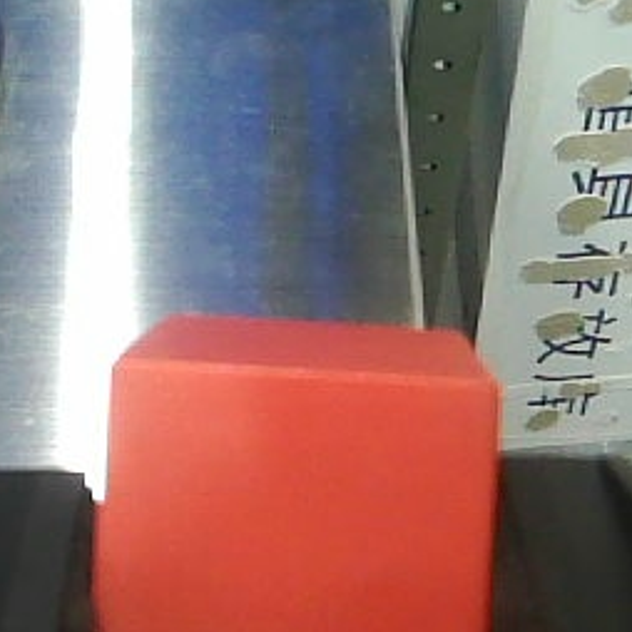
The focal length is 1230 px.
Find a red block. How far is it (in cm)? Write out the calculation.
Location: (297, 516)
Opposite edges: (98, 527), (488, 551)
Span in the image = sqrt((488 - 98)^2 + (551 - 527)^2) = 391 px
True span ≈ 3.3 cm
Depth = focal length * true span / span in the image = 1230 * 3.3 / 391 = 10.4 cm
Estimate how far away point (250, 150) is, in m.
0.380
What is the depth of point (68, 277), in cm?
34.6
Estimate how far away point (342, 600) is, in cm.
10.4
